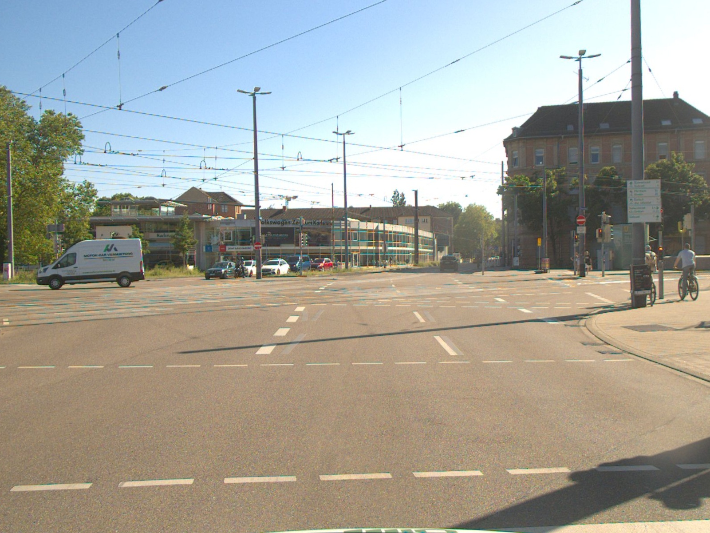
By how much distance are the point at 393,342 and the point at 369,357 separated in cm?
220

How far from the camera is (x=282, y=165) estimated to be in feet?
110

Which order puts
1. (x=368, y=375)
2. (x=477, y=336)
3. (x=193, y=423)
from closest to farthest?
(x=193, y=423) < (x=368, y=375) < (x=477, y=336)

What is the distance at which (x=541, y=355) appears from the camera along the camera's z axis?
472 inches

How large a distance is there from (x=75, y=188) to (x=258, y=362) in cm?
7324

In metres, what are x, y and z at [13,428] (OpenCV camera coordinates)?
(-3.16, 1.43, 6.67)

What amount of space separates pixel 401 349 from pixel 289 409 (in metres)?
5.43

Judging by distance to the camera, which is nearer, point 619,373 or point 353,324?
point 619,373

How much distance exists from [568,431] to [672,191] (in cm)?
7625

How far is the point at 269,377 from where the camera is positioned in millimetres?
9693

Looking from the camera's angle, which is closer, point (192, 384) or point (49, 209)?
point (192, 384)

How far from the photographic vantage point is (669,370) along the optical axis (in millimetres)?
10389

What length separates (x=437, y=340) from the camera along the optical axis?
46.6ft

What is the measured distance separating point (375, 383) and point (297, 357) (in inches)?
107

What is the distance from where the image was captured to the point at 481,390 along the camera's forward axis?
878 cm

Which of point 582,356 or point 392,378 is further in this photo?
point 582,356

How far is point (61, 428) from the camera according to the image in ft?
21.9

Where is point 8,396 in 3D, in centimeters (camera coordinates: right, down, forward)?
(-394, 141, 820)

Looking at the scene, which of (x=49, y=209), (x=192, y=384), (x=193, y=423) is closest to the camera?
(x=193, y=423)

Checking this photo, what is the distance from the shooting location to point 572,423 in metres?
6.88

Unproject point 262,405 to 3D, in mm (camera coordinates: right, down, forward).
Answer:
(-1009, 1434, 7790)

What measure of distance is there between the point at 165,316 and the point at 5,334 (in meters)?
5.09

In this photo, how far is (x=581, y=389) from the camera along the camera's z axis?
8748 mm
